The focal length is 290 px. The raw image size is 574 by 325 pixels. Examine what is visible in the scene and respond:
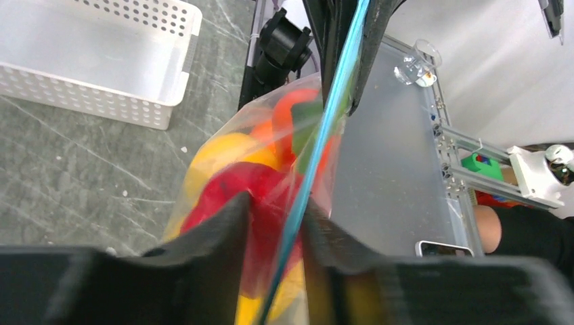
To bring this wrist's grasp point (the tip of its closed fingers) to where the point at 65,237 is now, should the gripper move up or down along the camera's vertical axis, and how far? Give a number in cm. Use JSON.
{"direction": "down", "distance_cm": 7.2}

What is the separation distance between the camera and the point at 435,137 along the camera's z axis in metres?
0.750

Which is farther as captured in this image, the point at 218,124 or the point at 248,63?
the point at 248,63

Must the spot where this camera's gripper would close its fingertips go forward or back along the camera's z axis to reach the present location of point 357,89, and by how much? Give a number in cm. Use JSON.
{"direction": "back", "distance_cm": 2.9}

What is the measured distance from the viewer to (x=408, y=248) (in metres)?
0.560

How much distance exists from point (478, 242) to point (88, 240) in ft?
2.424

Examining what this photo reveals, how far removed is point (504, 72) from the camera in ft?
3.811

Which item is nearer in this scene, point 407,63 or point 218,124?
point 218,124

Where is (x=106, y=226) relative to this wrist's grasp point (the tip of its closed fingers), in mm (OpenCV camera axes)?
(-225, 62, 223)

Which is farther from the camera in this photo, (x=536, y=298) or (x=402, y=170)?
(x=402, y=170)

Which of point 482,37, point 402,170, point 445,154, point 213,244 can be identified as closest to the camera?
point 213,244

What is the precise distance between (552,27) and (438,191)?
0.355 meters

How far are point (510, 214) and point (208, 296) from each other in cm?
99.7

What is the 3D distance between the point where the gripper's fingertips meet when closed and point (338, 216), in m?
0.395

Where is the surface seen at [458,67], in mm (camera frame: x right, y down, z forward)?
(679, -382, 1141)

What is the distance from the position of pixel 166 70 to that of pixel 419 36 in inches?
33.83

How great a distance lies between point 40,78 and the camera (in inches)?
13.64

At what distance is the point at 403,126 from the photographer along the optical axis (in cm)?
71.2

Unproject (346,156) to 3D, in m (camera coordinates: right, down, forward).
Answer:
(0.123, -0.017, 0.593)

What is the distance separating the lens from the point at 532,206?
2.712 feet

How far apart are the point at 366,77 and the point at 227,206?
78 millimetres

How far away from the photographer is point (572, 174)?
29.42 inches

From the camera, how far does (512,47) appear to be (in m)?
1.054

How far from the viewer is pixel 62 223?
355 mm

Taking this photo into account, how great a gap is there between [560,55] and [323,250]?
58.15 inches

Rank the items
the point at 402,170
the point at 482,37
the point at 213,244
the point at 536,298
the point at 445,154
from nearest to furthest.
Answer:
the point at 536,298 < the point at 213,244 < the point at 402,170 < the point at 445,154 < the point at 482,37

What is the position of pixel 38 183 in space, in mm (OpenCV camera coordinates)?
(-311, 24, 362)
